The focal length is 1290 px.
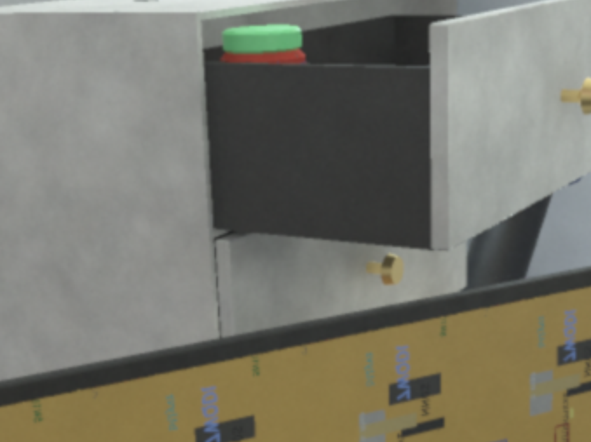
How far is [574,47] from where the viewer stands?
3.323 feet

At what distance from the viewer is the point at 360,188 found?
86.4cm

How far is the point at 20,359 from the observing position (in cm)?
104.8

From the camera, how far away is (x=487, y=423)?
667 millimetres

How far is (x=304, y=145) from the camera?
87.9cm

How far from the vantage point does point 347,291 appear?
1089 millimetres

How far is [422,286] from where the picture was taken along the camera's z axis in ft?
4.001
